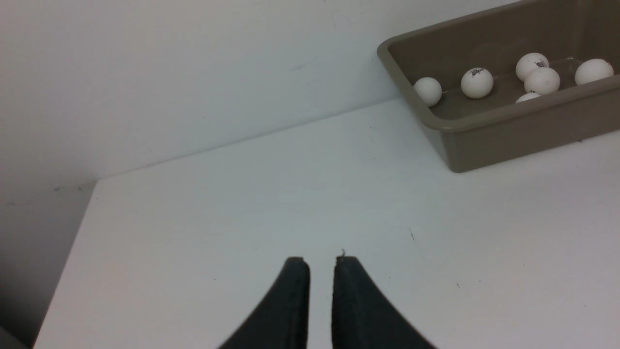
Seen from the camera, the white table tennis ball at (476, 81) lies at a depth of 57 cm.
Side to side, the width of the white table tennis ball at (476, 81) is about 4 cm.
